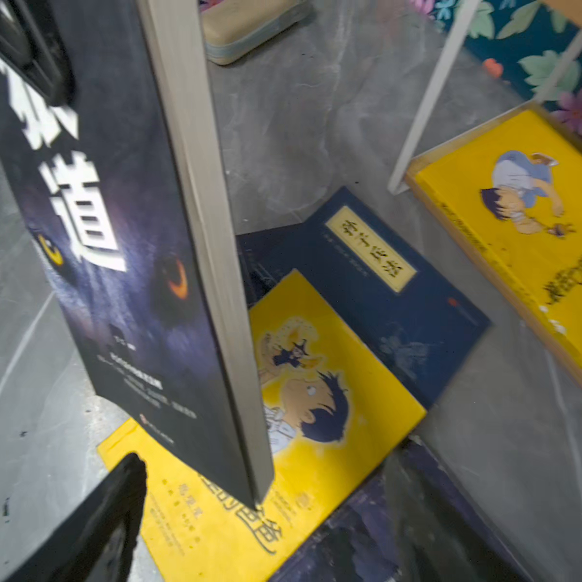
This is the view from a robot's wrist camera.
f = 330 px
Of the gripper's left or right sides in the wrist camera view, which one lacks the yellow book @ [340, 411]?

left

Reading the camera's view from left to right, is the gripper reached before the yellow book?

yes

